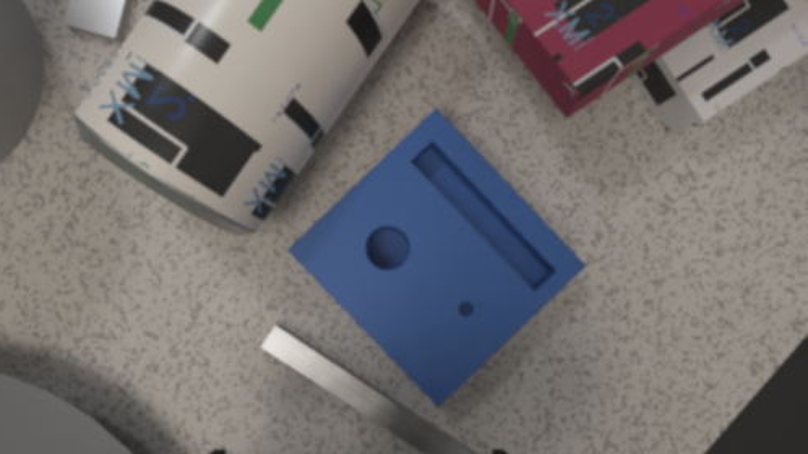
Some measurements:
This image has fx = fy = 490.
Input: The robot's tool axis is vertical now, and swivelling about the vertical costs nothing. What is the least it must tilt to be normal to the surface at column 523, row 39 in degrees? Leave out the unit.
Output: 90
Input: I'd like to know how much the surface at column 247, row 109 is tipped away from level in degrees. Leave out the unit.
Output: 35
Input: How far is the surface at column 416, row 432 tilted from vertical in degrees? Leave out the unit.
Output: 89
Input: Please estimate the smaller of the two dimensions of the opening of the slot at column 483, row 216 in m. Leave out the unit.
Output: 0.011
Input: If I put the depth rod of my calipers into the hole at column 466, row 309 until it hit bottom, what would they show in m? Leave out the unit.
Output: 0.006
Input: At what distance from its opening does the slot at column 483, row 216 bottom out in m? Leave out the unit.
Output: 0.011
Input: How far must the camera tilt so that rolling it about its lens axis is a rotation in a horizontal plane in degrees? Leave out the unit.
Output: 5
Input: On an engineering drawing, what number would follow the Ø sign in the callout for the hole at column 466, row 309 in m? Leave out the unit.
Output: 0.006
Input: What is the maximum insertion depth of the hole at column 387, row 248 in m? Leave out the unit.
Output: 0.016
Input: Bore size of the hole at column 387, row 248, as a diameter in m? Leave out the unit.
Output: 0.017
